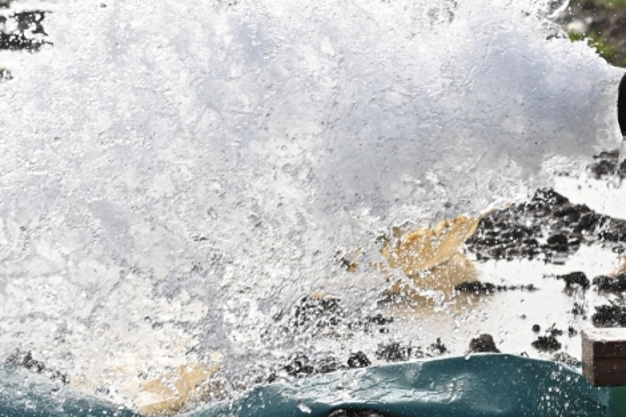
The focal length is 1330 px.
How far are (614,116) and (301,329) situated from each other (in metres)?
1.76

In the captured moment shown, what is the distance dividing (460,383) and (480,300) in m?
1.54

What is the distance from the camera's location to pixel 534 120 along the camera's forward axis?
4.21 metres

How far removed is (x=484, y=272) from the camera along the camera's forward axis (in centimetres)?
639

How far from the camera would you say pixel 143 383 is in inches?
191

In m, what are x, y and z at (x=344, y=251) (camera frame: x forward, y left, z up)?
(4.68, -0.11, -0.15)

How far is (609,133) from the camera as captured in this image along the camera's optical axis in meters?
4.13

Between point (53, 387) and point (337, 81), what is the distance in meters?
1.40

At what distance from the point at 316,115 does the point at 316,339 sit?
1.22 m

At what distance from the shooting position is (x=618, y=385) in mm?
4001

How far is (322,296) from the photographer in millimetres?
5351

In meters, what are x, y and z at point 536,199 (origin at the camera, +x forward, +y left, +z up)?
(7.47, -1.24, 0.05)

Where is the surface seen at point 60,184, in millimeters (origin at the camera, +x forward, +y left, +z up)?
(4623, 878, 83)

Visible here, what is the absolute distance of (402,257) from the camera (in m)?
5.67

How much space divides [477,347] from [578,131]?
3.71 ft

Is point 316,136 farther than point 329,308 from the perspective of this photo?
No

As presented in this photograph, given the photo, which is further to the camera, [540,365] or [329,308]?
[329,308]

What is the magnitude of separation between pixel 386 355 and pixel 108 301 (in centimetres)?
111

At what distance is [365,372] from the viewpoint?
4.52 meters

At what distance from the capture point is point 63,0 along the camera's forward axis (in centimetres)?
499
